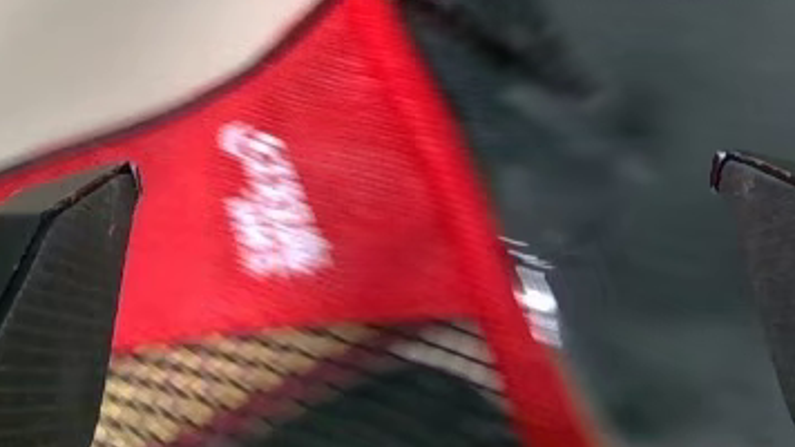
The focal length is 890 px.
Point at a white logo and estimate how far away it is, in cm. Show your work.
Position in the image: (271, 217)
Endpoints: (229, 216), (301, 185)
Span in pixels = √((301 − 229)² + (216 − 185)²) = 78 px
Physical span ≈ 1.6 cm
Distance = focal length × physical span ÷ span in pixels = 890 × 1.6 ÷ 78 = 18.3 cm
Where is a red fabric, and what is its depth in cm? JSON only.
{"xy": [311, 195], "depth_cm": 17.3}
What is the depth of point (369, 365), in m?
0.16
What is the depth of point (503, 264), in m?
0.16
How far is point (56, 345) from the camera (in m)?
0.08
